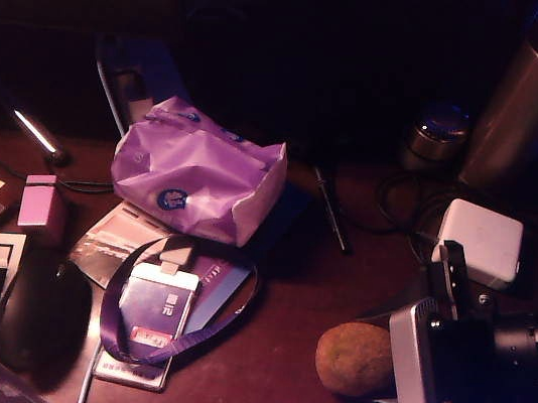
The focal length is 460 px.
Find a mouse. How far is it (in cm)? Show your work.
Location: (39, 324)
Edges: (5, 294), (85, 335)
Apparent span = √((85 - 5)² + (335 - 294)²) = 90 px
True span ≈ 7.2 cm
Distance = focal length · true span / apparent span = 460 · 7.2 / 90 = 36.8 cm
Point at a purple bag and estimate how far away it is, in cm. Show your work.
Location: (212, 183)
Edges: (121, 139), (272, 205)
Apparent span = √((272 - 121)² + (205 - 139)²) = 165 px
True span ≈ 14.6 cm
Distance = focal length · true span / apparent span = 460 · 14.6 / 165 = 40.7 cm
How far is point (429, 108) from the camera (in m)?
0.508
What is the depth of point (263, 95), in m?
0.574
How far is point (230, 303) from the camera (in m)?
0.430
